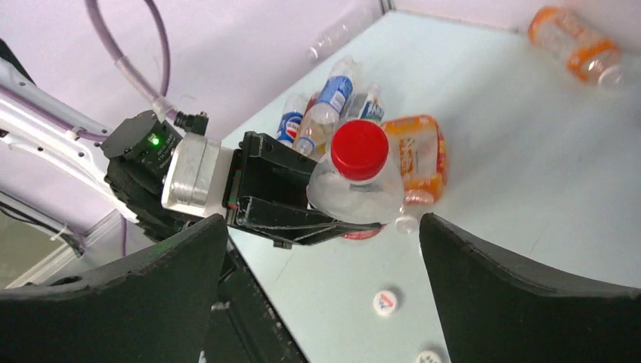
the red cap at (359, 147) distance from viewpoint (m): 0.171
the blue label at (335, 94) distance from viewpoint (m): 0.575
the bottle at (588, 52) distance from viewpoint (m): 0.492
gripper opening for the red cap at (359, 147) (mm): 30
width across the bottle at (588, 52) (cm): 7.0
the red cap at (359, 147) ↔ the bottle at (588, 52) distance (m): 0.534
